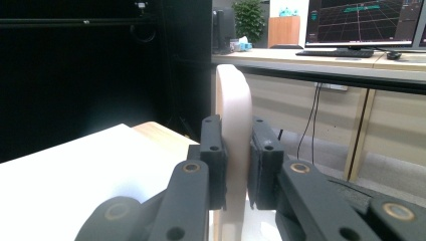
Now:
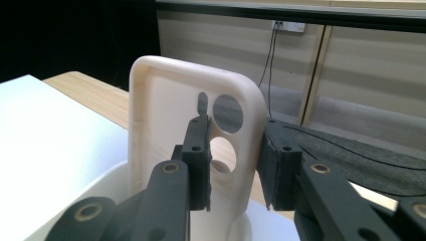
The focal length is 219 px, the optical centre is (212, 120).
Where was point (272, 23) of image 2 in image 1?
[315, 83]
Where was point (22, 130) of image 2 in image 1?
[126, 167]
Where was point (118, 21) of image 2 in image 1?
[177, 76]
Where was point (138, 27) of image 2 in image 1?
[193, 82]
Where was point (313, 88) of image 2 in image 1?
[360, 143]
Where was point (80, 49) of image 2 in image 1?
[144, 98]
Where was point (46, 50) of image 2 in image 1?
[119, 99]
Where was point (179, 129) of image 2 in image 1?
hidden
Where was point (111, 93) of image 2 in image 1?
[182, 142]
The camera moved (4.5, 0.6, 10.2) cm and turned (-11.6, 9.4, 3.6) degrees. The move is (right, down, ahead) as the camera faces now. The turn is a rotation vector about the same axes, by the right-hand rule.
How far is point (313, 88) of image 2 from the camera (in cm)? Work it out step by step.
Same point in image 1: (360, 143)
Lens distortion: small
Without the rotation = (360, 143) rotated by (11.6, -9.4, -3.6) degrees = (313, 91)
Parallax in y = 91 − 88 = 3 px, too small to triangulate
Estimated depth ≈ 124.1 cm
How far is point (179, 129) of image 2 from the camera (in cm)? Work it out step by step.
Same point in image 1: hidden, so can't triangulate
Estimated depth ≈ 10.6 cm
